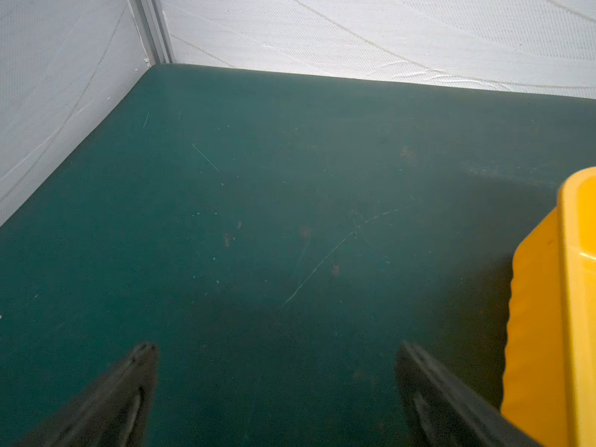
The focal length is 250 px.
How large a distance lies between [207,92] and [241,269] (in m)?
0.260

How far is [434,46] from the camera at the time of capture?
0.341 metres

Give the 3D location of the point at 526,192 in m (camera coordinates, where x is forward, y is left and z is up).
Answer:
(0.244, -0.206, 0.026)

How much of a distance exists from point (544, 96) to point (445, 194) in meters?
0.271

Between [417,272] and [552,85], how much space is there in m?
0.369

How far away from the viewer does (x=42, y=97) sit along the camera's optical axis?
0.783 feet

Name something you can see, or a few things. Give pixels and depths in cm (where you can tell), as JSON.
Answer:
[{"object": "bare table", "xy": [272, 213], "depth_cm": 21.2}, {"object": "yellow storage box", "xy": [588, 310]}]

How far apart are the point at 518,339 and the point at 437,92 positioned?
1.018ft

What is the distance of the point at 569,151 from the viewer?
286 millimetres

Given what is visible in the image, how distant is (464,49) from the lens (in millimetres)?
341

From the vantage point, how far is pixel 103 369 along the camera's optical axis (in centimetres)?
13.7

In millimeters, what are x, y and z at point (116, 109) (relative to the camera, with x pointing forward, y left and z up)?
(298, 232, 136)

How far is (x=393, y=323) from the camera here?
0.544 ft

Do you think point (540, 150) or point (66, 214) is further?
point (540, 150)

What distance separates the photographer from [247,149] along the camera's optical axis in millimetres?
259

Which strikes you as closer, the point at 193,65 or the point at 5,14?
the point at 5,14

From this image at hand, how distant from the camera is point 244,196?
22.1cm

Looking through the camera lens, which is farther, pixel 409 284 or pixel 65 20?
pixel 65 20
